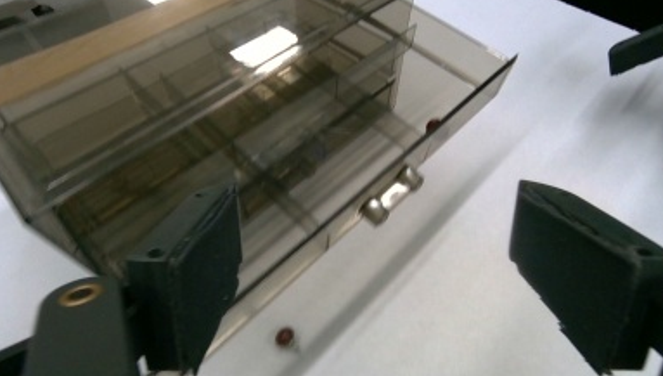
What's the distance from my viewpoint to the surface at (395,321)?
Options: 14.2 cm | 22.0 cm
22.0 cm
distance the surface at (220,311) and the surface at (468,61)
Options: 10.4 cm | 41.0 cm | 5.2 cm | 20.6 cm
20.6 cm
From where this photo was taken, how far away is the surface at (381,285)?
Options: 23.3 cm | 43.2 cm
23.3 cm
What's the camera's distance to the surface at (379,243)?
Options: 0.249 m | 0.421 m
0.249 m
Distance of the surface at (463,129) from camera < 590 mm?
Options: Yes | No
Yes
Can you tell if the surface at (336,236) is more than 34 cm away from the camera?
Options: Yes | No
No
